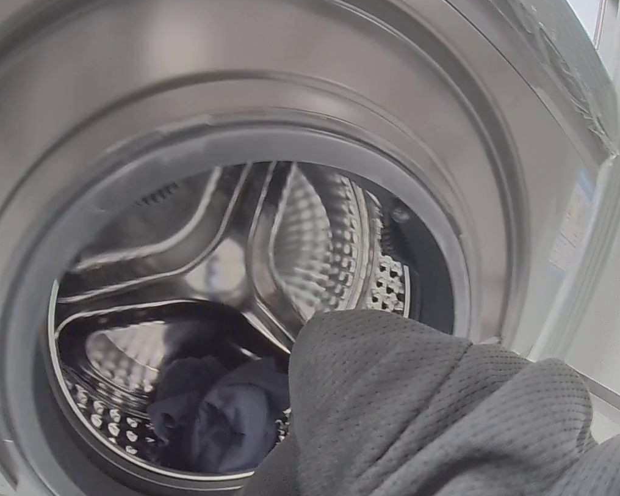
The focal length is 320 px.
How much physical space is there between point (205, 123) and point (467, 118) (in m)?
0.149

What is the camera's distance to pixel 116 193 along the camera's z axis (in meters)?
0.120

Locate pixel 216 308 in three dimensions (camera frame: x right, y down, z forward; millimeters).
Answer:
(-132, 80, 436)

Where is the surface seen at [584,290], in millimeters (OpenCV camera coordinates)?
(1746, 184, 1554)

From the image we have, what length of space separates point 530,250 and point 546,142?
0.093 m

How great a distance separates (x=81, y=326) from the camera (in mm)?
383

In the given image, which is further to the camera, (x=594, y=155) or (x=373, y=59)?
(x=594, y=155)

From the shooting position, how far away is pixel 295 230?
1.560 ft

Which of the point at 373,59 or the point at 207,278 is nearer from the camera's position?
the point at 373,59

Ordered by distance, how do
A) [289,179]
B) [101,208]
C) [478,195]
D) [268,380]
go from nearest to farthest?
[101,208], [478,195], [268,380], [289,179]

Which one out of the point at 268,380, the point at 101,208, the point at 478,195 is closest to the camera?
the point at 101,208

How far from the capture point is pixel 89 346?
388 millimetres

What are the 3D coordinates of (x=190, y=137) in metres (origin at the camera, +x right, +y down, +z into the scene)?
(-0.048, -0.045, 0.127)

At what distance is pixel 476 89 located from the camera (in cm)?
17.3

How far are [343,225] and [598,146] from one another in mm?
367

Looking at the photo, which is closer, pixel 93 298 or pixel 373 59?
pixel 373 59

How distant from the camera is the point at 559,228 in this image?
0.808ft

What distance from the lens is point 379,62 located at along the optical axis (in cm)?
15.4

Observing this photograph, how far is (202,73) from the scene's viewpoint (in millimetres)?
128

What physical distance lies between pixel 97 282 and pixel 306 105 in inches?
14.77

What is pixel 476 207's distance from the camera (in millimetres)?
206

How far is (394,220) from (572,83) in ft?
0.621

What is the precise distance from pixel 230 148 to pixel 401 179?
90mm
